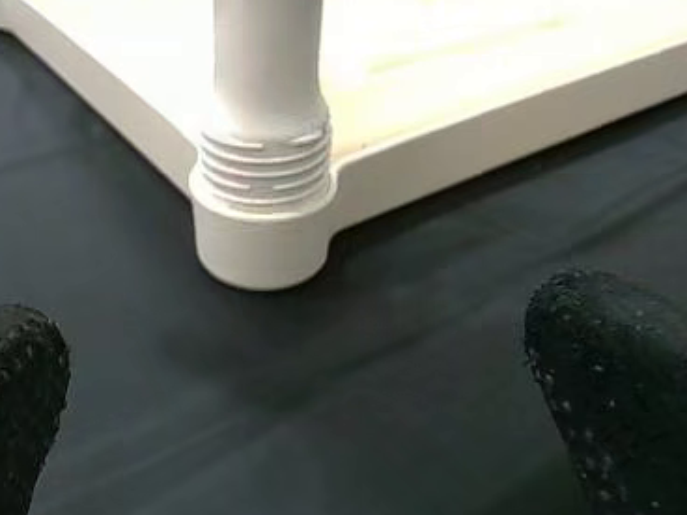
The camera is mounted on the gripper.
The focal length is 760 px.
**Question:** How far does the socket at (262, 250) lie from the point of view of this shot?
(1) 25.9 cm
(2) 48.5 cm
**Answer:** 1

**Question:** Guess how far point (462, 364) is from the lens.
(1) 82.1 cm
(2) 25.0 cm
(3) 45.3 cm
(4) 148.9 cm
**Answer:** 2

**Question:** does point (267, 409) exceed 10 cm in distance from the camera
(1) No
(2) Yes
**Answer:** 2

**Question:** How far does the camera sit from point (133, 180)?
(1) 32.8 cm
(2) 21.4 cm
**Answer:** 1

